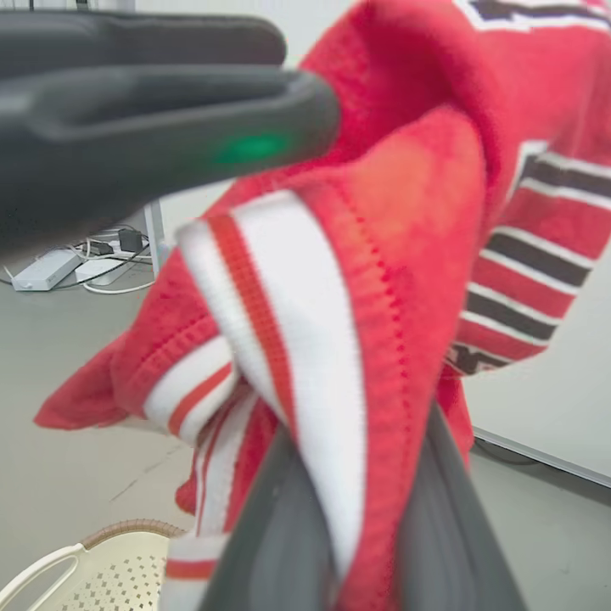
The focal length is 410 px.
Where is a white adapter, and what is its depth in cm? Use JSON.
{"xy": [43, 272], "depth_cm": 105.6}
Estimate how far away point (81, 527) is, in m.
0.551
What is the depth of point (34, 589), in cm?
35.1
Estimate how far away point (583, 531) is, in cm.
61.4
